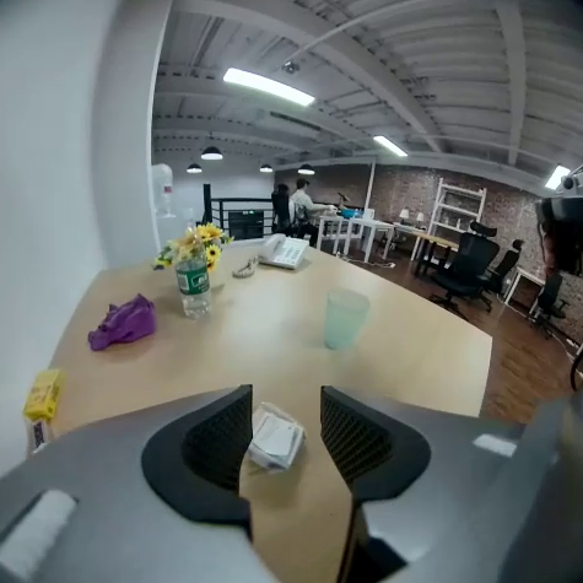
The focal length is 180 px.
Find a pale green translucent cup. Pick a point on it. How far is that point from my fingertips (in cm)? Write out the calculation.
Where the fingertips would meet: at (295, 386), depth ≈ 11.0 cm
Pale green translucent cup: at (345, 320), depth ≈ 29.9 cm
Ahead = object depth - fingertip depth = 29.9 - 11.0 = 18.9 cm
Right of the fingertips ≈ 9.6 cm
Down from the fingertips ≈ -2.1 cm
Total distance = sqrt(ahead^2 + right^2 + down^2) = sqrt(18.9^2 + 9.6^2 + (-2.1)^2) = 21.3 cm
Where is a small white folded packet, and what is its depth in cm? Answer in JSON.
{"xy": [275, 437], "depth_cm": 17.2}
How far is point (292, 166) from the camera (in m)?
5.334
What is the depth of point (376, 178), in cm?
419.9
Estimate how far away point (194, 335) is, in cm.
33.6
